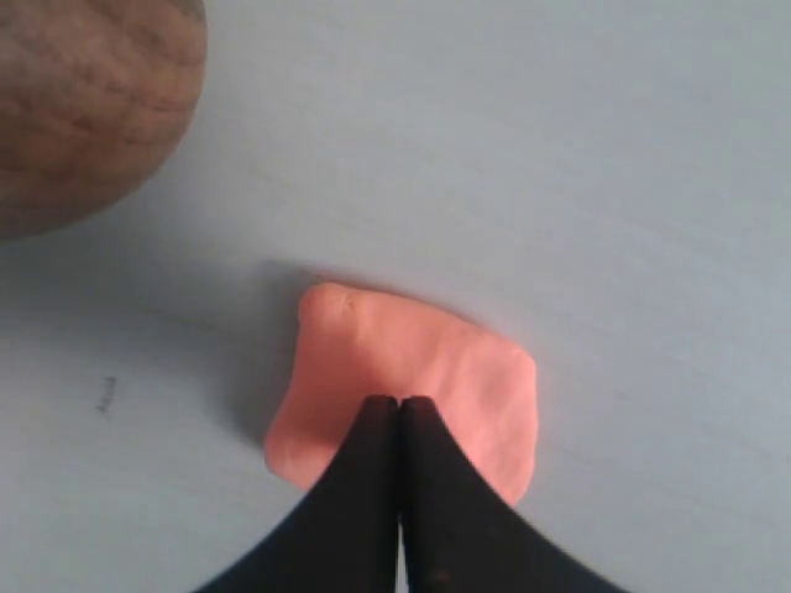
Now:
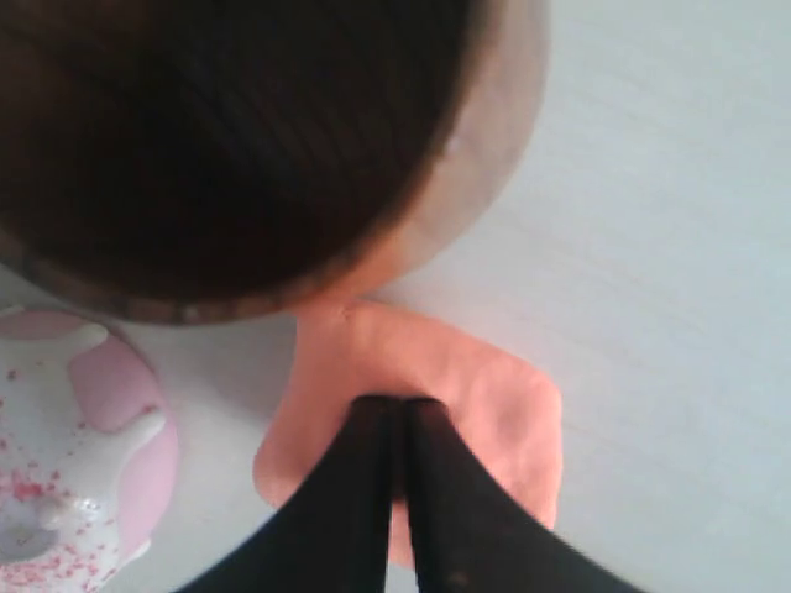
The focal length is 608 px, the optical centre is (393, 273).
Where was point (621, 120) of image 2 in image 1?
[330, 60]
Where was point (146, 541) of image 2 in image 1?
out of view
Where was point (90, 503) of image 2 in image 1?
out of view
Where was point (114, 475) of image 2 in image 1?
out of view
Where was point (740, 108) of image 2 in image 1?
[435, 41]
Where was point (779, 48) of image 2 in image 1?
out of view
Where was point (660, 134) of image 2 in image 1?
[368, 71]
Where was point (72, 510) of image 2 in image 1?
out of view
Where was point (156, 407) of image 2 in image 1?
out of view
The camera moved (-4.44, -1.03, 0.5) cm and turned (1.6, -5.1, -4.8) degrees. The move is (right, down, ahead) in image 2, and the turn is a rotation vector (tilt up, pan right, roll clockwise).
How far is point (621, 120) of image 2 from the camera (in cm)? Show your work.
Match in image 1: (330, 60)
Lens distortion: small
Without the rotation = (330, 60) rotated by (-1.6, 5.1, 4.8) degrees = (402, 77)
Parallax in x = 402 - 621 = -219 px
Pixels from centre = 402 - 393 = 9 px
Depth = (focal length × move right - pixels from centre × move ahead) / parallax = (608 × (-4.44) - 9 × 0.5) / (-219) = (-2699.52 - 4.5) / (-219) = -2704.02 / (-219) = 12.3 cm
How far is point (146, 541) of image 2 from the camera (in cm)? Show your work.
Match in image 1: out of view, so can't triangulate
Depth ≈ 15.2 cm
